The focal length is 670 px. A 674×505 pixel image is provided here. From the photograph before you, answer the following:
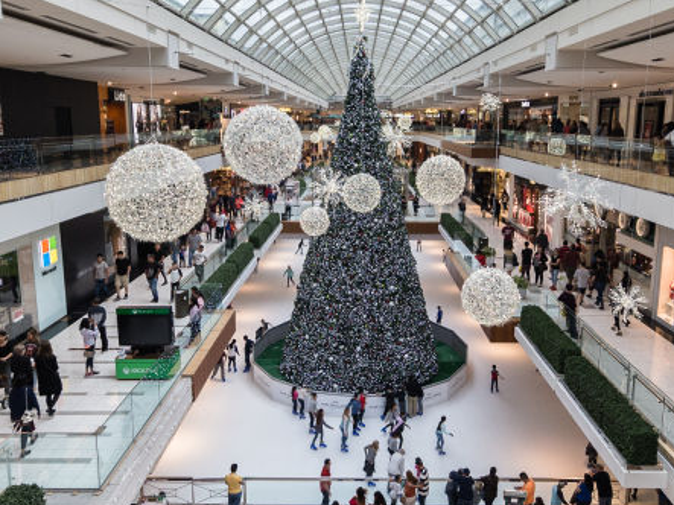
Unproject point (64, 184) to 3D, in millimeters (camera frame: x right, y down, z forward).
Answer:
(-6384, -1652, 16177)

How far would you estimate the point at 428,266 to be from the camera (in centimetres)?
3165

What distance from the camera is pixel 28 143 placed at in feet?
47.4

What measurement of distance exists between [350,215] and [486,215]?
21568 millimetres

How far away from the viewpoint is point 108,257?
23.9 metres

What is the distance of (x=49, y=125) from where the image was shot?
2290cm

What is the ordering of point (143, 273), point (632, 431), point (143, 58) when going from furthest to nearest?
1. point (143, 273)
2. point (143, 58)
3. point (632, 431)

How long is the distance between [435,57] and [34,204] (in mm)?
35841

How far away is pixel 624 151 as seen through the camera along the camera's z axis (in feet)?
52.0

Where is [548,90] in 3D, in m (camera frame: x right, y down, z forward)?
(10.87, -8.30, 33.31)

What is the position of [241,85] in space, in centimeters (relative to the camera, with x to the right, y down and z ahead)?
(-486, -880, 3506)

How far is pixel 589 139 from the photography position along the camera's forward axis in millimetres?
18396

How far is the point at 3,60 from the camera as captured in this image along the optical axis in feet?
60.6

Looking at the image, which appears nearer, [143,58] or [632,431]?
[632,431]

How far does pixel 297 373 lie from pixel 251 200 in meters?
18.8

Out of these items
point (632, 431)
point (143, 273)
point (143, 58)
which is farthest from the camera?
point (143, 273)

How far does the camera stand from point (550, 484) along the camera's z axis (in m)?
14.0

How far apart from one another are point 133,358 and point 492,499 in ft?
25.9

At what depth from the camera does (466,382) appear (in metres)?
19.1

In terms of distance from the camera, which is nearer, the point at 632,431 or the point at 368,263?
the point at 632,431

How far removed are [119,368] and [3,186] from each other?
434 cm

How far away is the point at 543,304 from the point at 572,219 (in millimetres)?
2433
